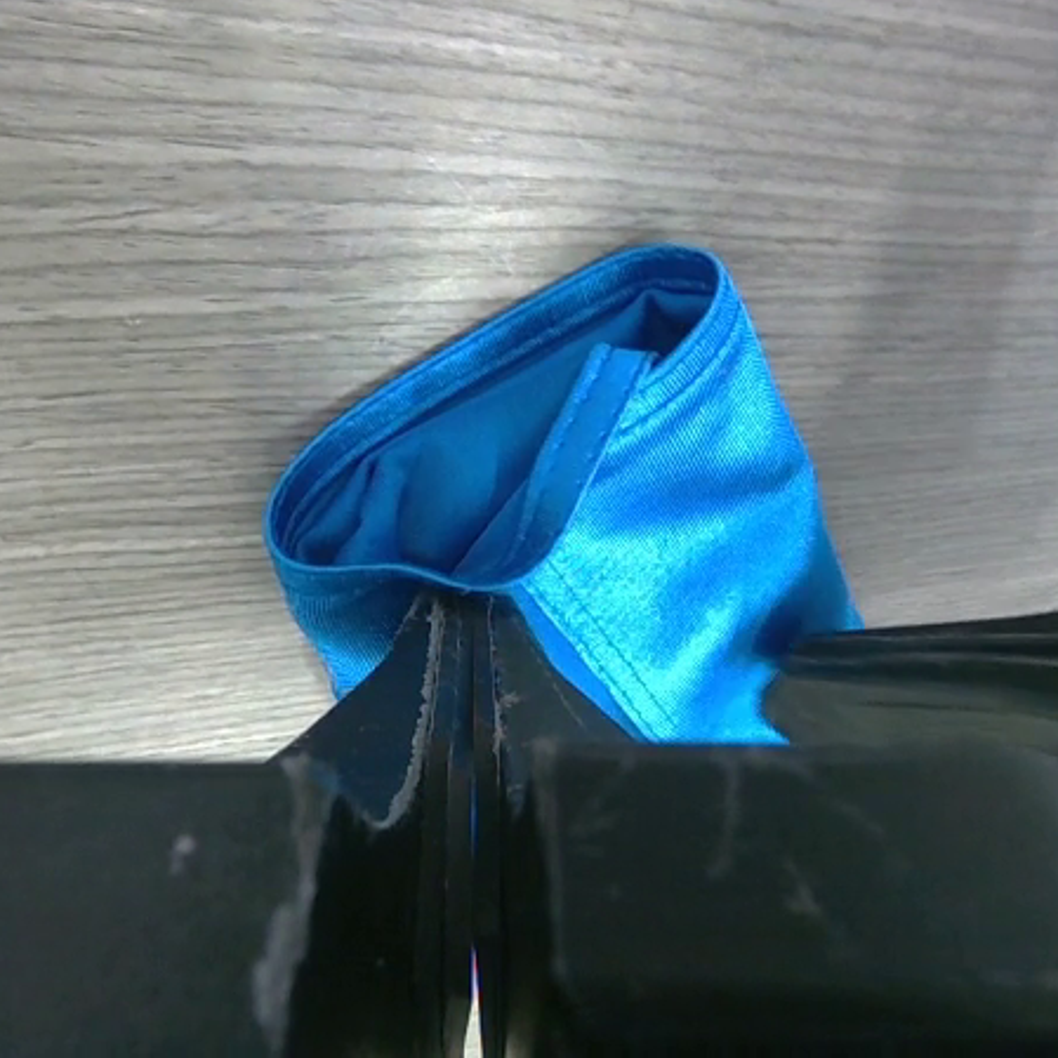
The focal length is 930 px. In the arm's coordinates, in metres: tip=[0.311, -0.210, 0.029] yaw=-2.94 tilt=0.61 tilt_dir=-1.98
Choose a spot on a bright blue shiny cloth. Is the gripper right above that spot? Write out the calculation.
Bright blue shiny cloth: at (594, 463)
Spot straight below the gripper: (435, 568)
Gap right in the image ≈ 0.022 m
Gap up in the image ≈ 0.022 m
Image right, in the arm's axes = (cos(yaw), sin(yaw)) = (cos(-2.94), sin(-2.94)) = (-0.980, -0.200)
Image up, in the arm's axes = (-sin(yaw), cos(yaw)) = (0.200, -0.980)
Move = gap right × image right + gap up × image up = 0.022 × (-0.980, -0.200) + 0.022 × (0.200, -0.980) = (-0.017, -0.026) m
Goal = tip + move = (0.311, -0.210) + (-0.017, -0.026) = (0.294, -0.236) m
Distance to move = √((-0.017)² + (-0.026)²) = 0.031 m
Lined up (within 0.02 m)? 0.031 ≥ 0.02, so no
